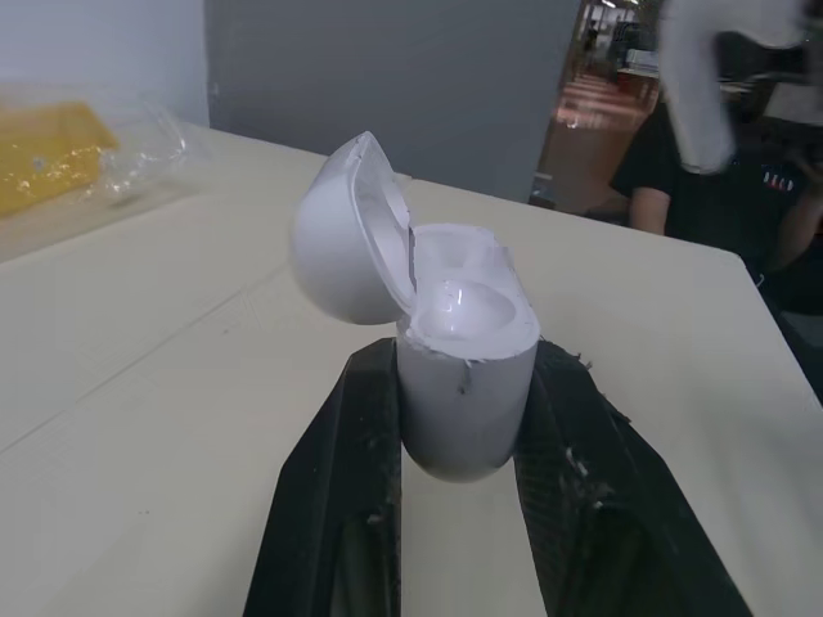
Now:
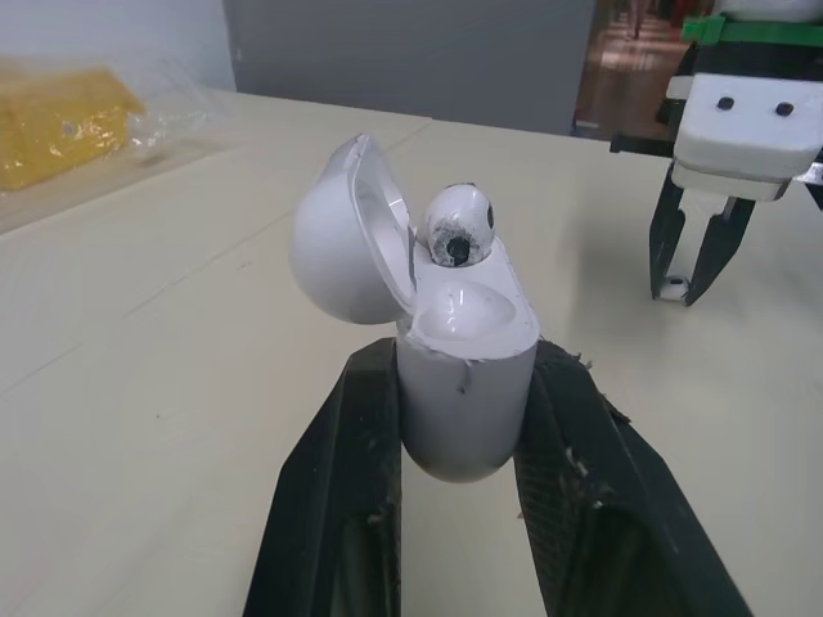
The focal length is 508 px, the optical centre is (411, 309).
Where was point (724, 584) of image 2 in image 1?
on the gripper
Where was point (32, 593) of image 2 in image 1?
out of view
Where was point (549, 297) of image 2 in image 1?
hidden
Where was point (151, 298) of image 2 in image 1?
[125, 362]
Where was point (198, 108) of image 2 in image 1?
[177, 151]
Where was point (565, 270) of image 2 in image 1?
hidden
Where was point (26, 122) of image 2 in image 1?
out of view
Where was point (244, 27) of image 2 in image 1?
[224, 65]
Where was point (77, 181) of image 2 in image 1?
[43, 219]
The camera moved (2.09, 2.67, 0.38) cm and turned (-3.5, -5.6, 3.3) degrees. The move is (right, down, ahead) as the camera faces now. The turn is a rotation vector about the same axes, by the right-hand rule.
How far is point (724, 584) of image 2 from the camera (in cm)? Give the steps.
Match in image 1: it moves with the camera, so can't triangulate
Depth by eye ≈ 5.4 cm
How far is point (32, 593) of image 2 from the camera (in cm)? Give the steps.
Match in image 1: out of view, so can't triangulate
Depth by eye ≈ 15.3 cm
